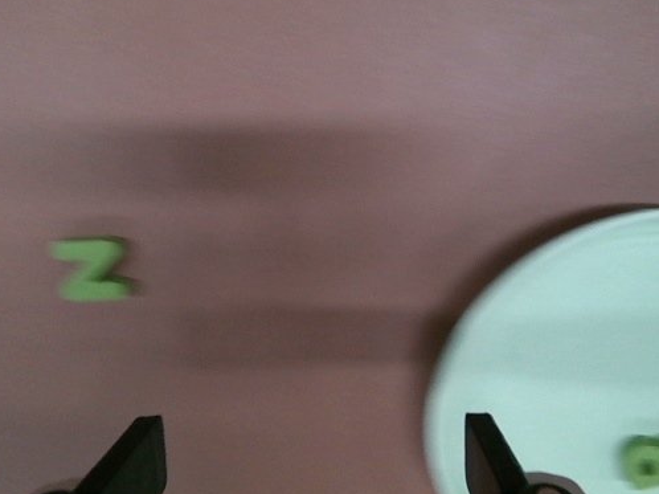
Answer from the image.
> Lateral offset, tool tip to the mint plate at [584, 329] in inches?
right by 4.8 inches
> Checking: how far is the mint plate at [584, 329] from my camera right now in inches?
9.3 inches
